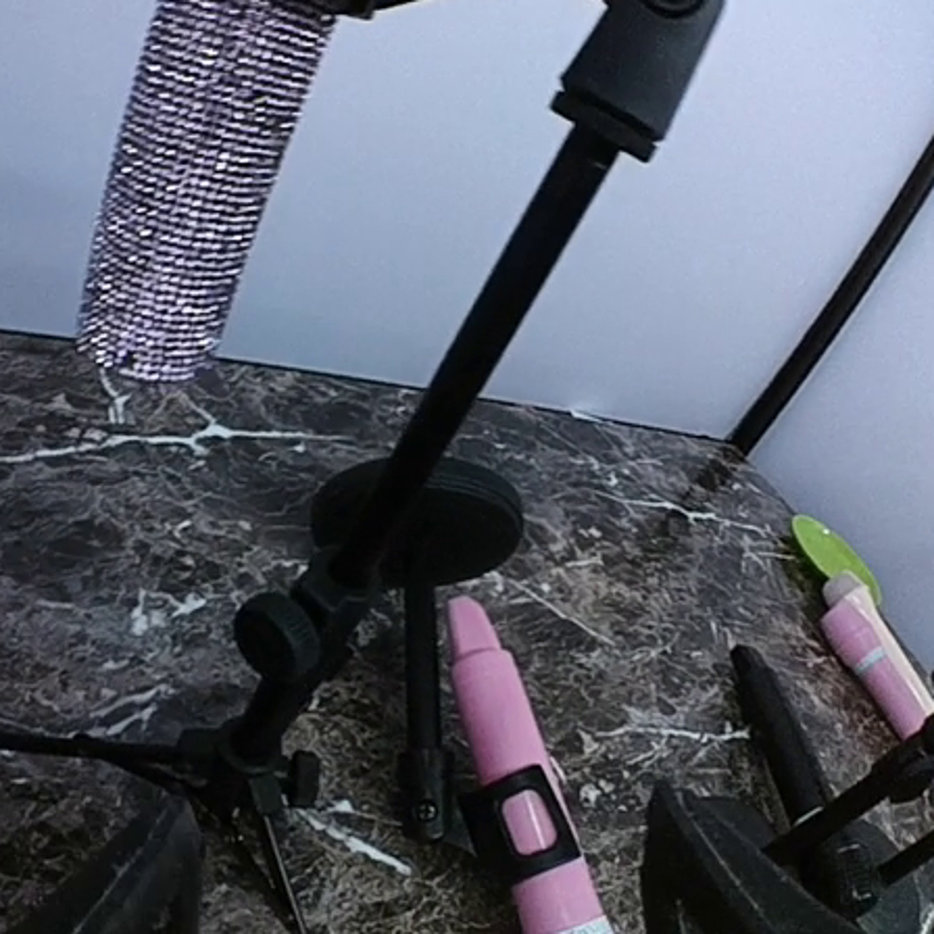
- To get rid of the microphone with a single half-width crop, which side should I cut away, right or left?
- left
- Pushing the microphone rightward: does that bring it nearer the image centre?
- yes
